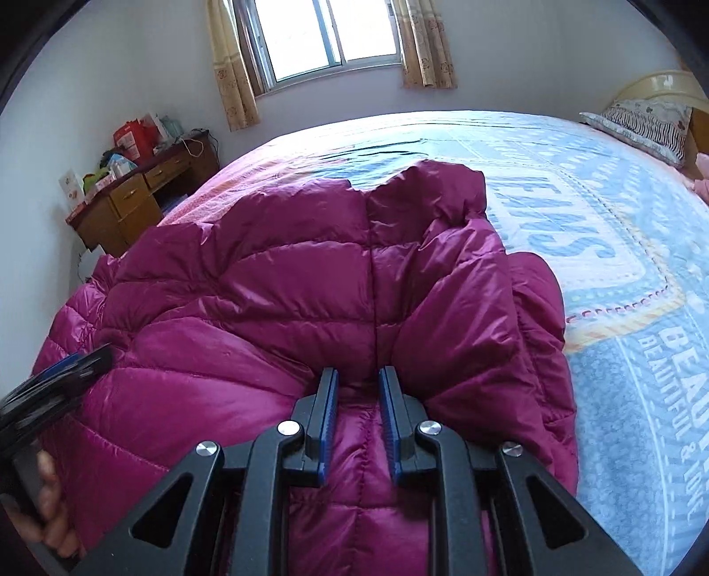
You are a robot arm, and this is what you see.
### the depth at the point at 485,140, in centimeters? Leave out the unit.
43.1

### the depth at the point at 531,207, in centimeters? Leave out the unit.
22.1

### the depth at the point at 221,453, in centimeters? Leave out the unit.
6.2

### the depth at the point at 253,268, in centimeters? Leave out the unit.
13.4

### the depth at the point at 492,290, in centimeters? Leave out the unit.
9.0

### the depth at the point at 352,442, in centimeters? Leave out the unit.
9.7

